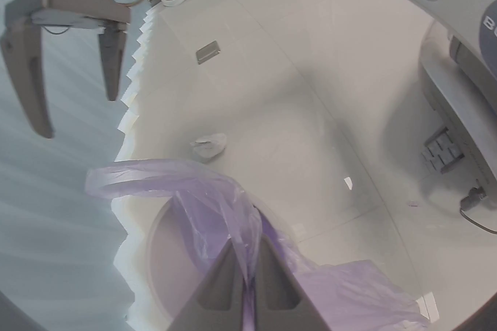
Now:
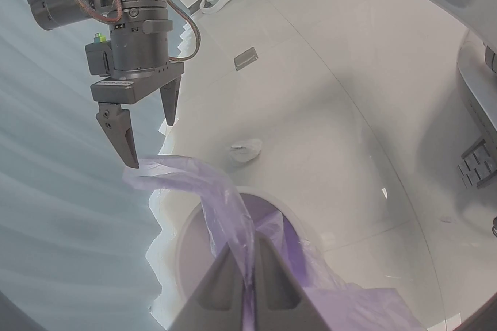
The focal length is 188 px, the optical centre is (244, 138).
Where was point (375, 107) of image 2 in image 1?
[338, 100]
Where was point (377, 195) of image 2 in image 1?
[342, 184]
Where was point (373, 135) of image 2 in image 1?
[336, 127]
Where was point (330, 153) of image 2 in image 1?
[295, 145]
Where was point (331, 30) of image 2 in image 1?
[295, 26]
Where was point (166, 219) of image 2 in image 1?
[132, 223]
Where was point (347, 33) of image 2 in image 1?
[310, 29]
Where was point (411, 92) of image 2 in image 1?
[372, 85]
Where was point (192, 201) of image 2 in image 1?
[158, 202]
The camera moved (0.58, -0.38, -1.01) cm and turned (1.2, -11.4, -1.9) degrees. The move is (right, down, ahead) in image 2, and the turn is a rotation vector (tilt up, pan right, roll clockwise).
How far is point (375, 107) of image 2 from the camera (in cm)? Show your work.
Same point in image 1: (338, 100)
Lens distortion: too large to triangulate
Estimated depth ≈ 43.8 cm
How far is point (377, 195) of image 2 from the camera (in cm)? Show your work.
Same point in image 1: (342, 184)
Lens distortion: too large to triangulate
Estimated depth ≈ 35.8 cm
